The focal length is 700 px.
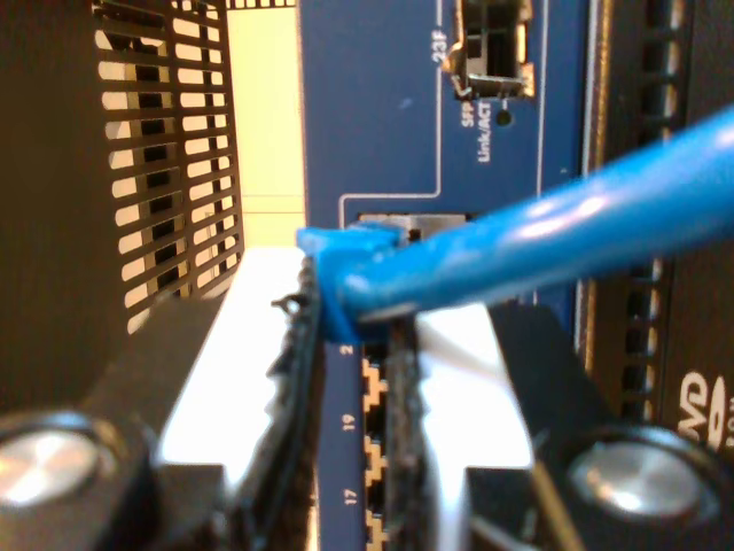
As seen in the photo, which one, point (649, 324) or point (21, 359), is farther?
point (21, 359)

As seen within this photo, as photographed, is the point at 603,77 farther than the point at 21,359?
No

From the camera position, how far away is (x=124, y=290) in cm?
36.1

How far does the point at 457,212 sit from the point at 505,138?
0.014 metres

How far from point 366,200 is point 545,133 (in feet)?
0.100

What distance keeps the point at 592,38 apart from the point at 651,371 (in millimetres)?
50

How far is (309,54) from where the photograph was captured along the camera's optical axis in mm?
111

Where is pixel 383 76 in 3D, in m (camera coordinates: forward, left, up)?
(0.111, -0.001, 0.031)

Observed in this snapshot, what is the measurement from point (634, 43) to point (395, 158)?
0.039m

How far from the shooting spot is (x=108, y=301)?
346mm

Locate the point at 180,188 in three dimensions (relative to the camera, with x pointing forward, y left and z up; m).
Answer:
(0.423, 0.118, 0.051)

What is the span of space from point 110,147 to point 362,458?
10.59 inches

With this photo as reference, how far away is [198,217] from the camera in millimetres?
456

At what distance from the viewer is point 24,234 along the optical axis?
0.930 feet

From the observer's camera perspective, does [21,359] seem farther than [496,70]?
Yes

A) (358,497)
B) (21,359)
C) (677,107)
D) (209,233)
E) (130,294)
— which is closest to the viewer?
(677,107)

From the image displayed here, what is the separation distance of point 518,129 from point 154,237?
1.044ft

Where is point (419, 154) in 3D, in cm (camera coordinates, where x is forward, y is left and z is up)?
(11.3, -0.7, 1.9)

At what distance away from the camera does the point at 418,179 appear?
0.114 meters

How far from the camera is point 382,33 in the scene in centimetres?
10.9

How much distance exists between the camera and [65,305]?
0.312 metres

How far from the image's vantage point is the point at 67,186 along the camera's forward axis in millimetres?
309

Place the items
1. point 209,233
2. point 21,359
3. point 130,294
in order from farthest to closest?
point 209,233
point 130,294
point 21,359
